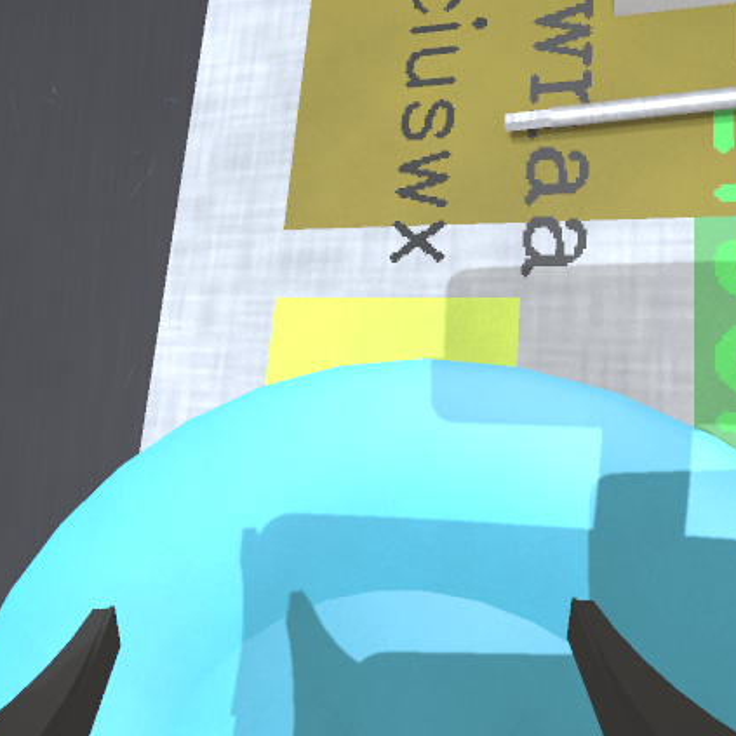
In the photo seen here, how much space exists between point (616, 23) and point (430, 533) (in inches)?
4.78

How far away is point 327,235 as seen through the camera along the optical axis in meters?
0.19

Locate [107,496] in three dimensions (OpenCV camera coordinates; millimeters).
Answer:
(-58, 28, 172)

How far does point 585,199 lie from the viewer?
0.17 meters

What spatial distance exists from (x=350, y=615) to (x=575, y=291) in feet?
0.27

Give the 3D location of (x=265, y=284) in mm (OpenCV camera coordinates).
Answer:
(-25, -20, 188)

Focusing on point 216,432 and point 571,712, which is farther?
point 216,432

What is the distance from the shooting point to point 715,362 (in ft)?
0.51

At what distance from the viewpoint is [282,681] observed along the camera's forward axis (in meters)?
0.16

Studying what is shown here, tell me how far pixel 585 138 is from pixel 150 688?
152 millimetres

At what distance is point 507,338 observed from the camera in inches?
6.63

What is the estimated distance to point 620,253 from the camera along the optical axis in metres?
0.17

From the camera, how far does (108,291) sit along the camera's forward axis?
20.2 cm

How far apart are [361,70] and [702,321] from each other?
0.10 m

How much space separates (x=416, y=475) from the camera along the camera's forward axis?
156mm

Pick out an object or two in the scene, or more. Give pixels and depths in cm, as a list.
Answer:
- screwdriver [684, 103]: 15.9 cm
